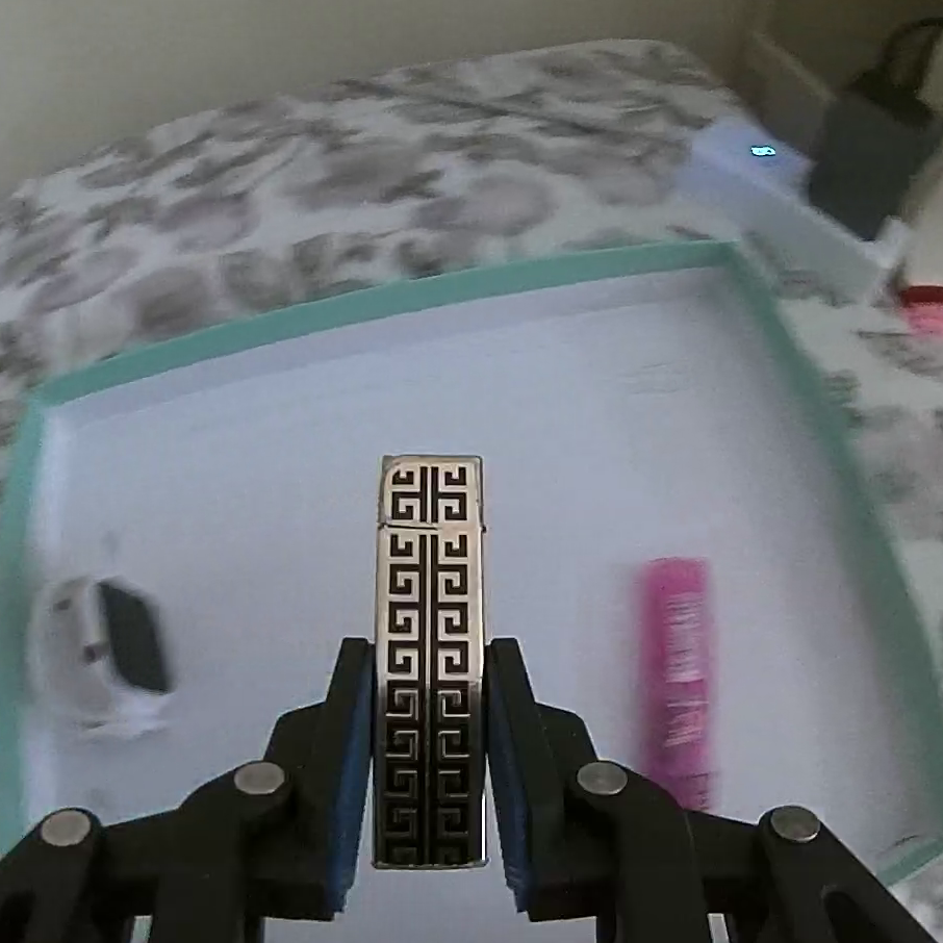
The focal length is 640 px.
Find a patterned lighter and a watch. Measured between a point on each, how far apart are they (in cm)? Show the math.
Patterned lighter: pixel (428, 650), depth ≈ 11.2 cm
Watch: pixel (105, 642), depth ≈ 16.9 cm
Offset in the image plane ≈ 9.5 cm
Depth offset = 16.9 - 11.2 = 5.7 cm
Total distance = sqrt(offset in the image plane^2 + depth offset^2) = sqrt(9.5^2 + 5.7^2) = 11.1 cm
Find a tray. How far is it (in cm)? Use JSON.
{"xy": [814, 382], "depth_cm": 19.0}
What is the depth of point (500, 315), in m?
0.240
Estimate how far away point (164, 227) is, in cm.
30.9
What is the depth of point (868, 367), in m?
0.223
